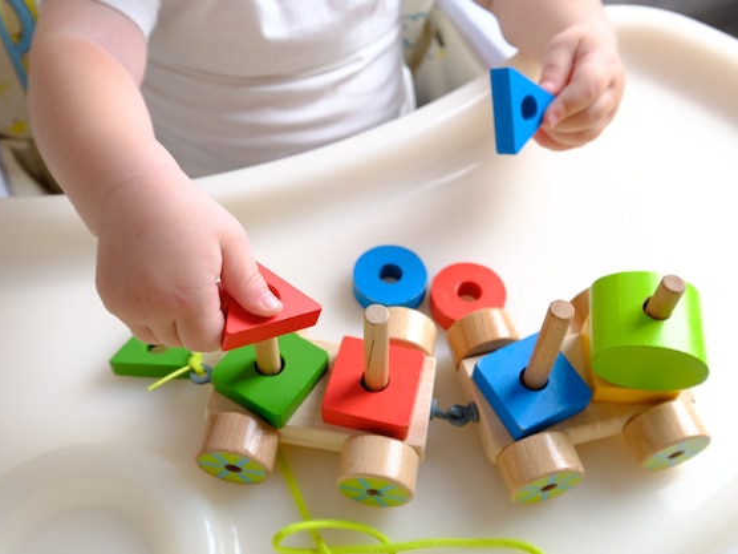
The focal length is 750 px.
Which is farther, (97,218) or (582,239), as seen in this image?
(582,239)

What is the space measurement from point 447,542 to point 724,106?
0.45 metres

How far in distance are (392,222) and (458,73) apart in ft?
0.88

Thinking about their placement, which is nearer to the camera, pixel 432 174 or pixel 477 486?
pixel 477 486

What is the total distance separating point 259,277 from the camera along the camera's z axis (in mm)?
400

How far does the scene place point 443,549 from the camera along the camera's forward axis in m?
0.41

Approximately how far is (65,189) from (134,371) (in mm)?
118

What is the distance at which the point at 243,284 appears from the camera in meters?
0.39

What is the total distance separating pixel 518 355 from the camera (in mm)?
446

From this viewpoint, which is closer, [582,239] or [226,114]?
[582,239]

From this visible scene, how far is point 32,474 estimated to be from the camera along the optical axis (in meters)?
0.42

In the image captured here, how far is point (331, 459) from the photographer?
445mm

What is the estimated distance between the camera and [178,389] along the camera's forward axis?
0.47 metres

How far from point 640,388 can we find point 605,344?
4 centimetres

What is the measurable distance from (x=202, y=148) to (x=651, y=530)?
0.50 metres

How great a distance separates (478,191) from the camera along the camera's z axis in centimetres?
58

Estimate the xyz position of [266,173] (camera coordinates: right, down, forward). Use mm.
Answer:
(-75, -76, 547)

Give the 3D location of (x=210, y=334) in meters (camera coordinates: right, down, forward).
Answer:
(-0.08, 0.03, 0.39)

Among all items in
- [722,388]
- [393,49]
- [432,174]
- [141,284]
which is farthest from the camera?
[393,49]

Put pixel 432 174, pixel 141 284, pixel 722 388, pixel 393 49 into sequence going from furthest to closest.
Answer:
1. pixel 393 49
2. pixel 432 174
3. pixel 722 388
4. pixel 141 284

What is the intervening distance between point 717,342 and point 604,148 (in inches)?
7.6

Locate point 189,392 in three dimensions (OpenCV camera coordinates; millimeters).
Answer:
(-112, 72, 467)

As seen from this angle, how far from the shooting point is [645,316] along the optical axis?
42cm
